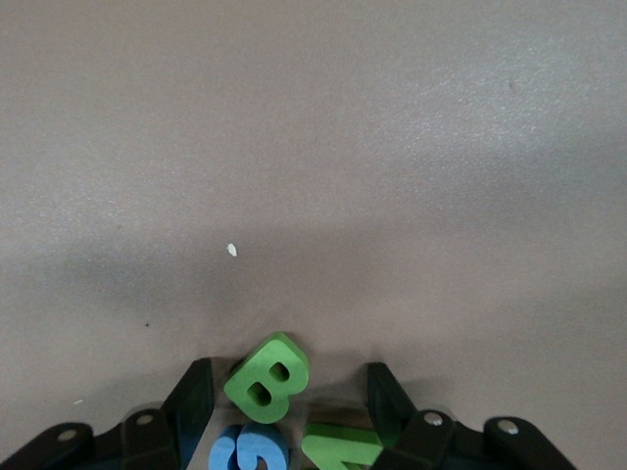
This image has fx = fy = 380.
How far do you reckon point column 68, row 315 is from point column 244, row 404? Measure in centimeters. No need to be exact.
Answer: Approximately 8 cm.
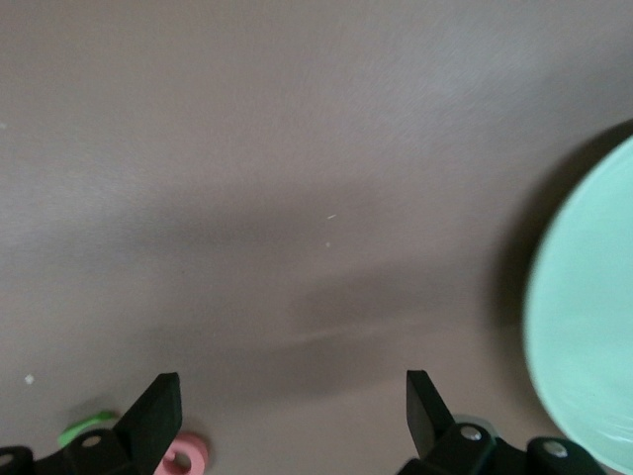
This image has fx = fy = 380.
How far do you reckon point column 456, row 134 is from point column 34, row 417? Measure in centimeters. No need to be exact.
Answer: Approximately 29 cm.
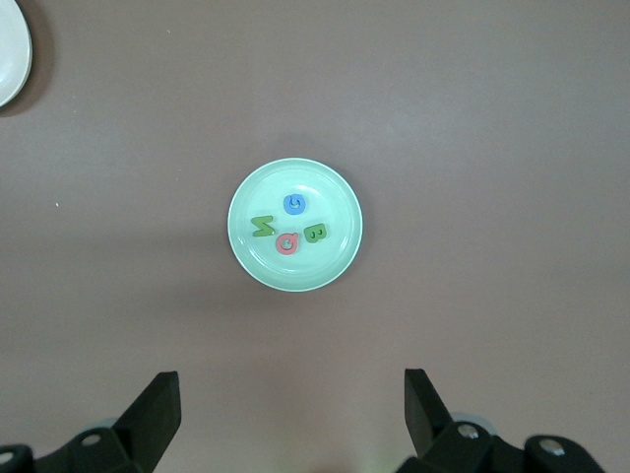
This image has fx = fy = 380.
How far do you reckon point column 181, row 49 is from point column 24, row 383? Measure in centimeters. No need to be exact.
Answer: Approximately 61 cm.
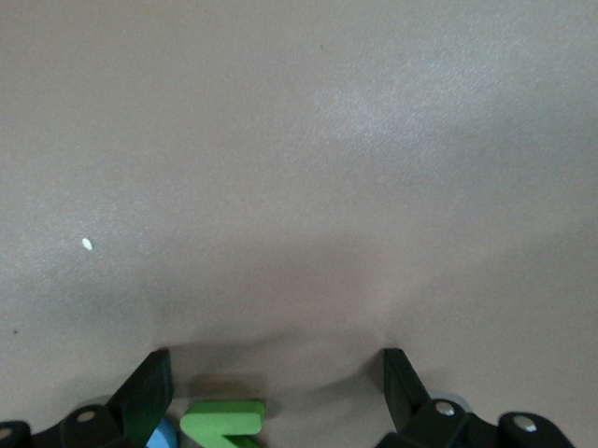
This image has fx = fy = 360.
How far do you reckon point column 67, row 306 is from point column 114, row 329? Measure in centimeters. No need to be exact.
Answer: Approximately 2 cm.
